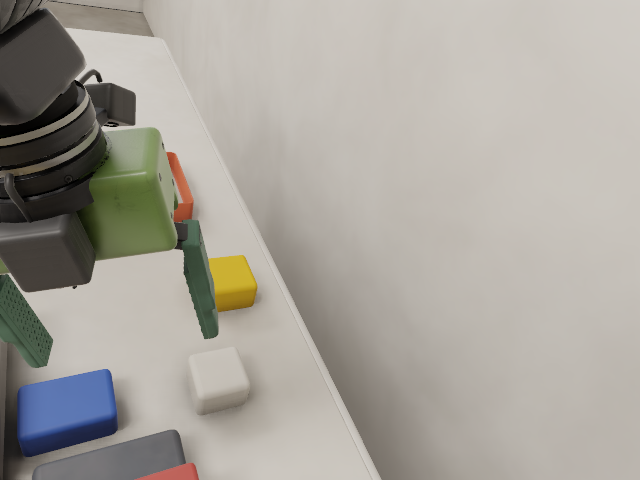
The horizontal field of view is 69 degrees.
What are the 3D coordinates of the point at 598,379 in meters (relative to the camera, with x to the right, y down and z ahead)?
(0.461, 0.231, 0.770)

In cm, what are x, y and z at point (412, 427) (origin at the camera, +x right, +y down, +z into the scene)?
(24.6, 49.8, 123.4)

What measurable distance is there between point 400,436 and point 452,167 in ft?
2.478

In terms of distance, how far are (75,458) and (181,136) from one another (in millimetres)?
795

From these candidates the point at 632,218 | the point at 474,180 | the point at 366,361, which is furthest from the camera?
the point at 366,361

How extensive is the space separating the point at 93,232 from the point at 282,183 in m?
1.629

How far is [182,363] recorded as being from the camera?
26.01 inches

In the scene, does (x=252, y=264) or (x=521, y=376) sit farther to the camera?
(x=521, y=376)

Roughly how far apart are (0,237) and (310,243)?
4.843 feet

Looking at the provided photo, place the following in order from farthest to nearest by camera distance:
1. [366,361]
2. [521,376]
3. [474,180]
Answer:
[366,361]
[474,180]
[521,376]

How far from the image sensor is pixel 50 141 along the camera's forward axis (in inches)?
7.69

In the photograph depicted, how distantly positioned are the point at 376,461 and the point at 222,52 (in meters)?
2.003

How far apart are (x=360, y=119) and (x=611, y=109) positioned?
70.6 centimetres

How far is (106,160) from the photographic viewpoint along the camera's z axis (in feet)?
0.737

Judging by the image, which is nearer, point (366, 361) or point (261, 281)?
point (261, 281)

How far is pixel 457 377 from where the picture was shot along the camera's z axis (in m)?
1.066

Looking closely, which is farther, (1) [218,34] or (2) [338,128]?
(1) [218,34]

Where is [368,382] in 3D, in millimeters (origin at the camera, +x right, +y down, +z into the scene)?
(147, 432, 1410)

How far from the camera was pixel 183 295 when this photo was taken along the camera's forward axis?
75.4 centimetres

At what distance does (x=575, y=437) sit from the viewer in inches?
32.15

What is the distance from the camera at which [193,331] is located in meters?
0.706

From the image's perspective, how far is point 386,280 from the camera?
1.278 metres

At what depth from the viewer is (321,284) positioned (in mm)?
1627
